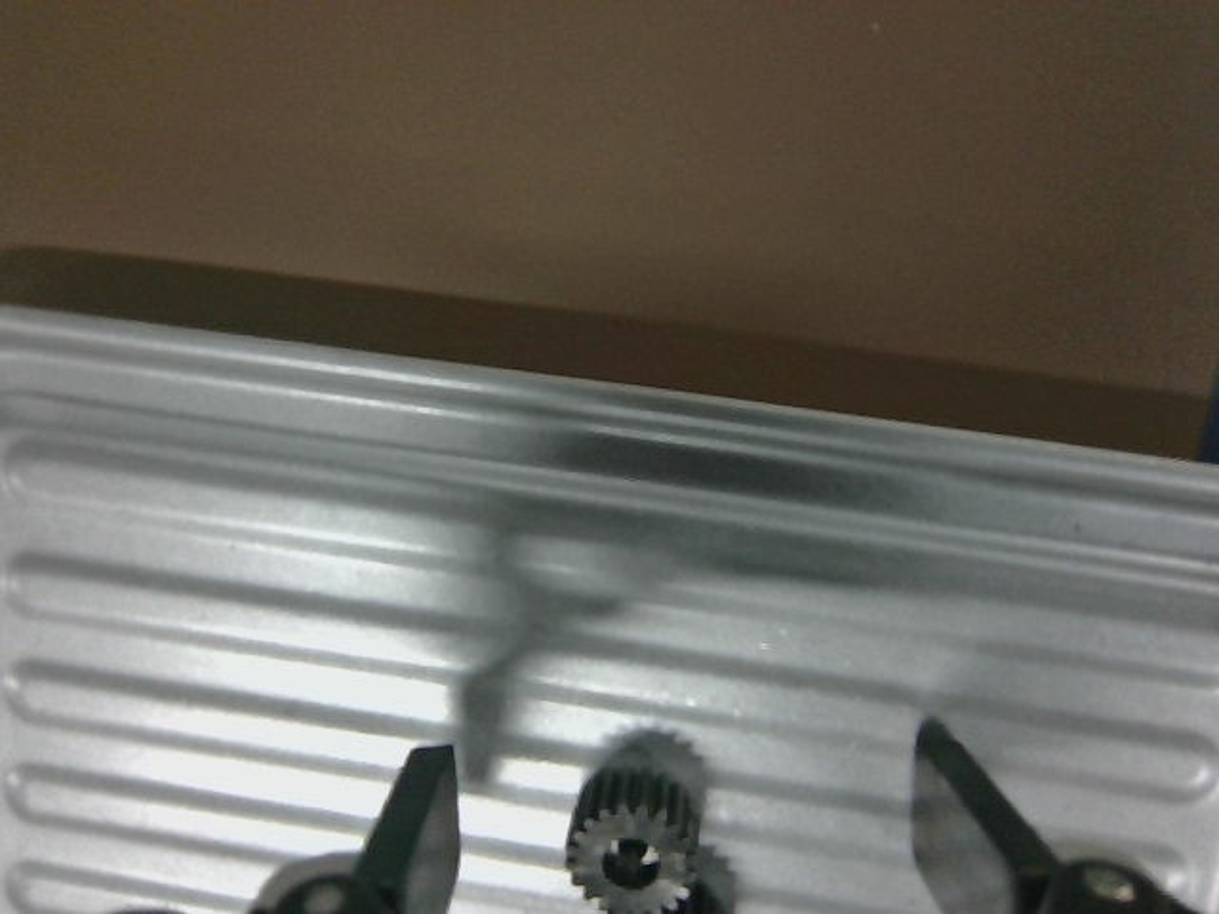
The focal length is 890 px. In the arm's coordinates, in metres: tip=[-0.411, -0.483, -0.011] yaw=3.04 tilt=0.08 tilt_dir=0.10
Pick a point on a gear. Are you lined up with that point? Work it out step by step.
Gear: at (633, 838)
Spot straight below the gripper: (678, 775)
Error right in the picture ~ -0.008 m
Error up in the picture ~ -0.003 m
Picture right, in the arm's axes = (cos(yaw), sin(yaw)) = (cos(3.04), sin(3.04)) = (-0.995, 0.101)
Picture up, in the arm's axes = (-sin(yaw), cos(yaw)) = (-0.101, -0.995)
Move = error right * picture right + error up * picture up = -0.008 * (-0.995, 0.101) + (-0.003) * (-0.101, -0.995) = (0.008, 0.002) m
Target = tip + move = (-0.411, -0.483) + (0.008, 0.002) = (-0.403, -0.481) m
Length of the move = sqrt(0.008**2 + 0.002**2) = 0.008 m
Lined up (within 0.02 m)? 0.008 < 0.02, so yes
